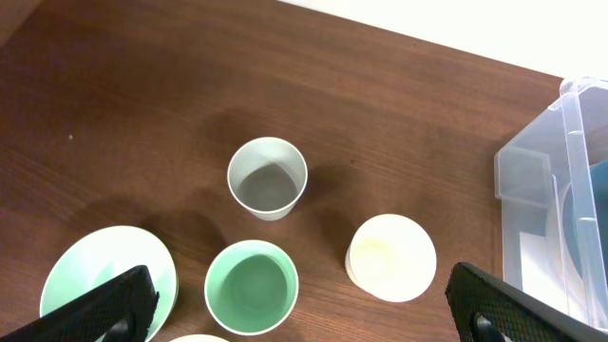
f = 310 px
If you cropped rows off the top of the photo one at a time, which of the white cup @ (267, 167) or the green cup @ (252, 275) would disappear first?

the white cup

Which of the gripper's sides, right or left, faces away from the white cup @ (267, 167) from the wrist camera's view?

right

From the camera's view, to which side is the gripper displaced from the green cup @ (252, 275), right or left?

right

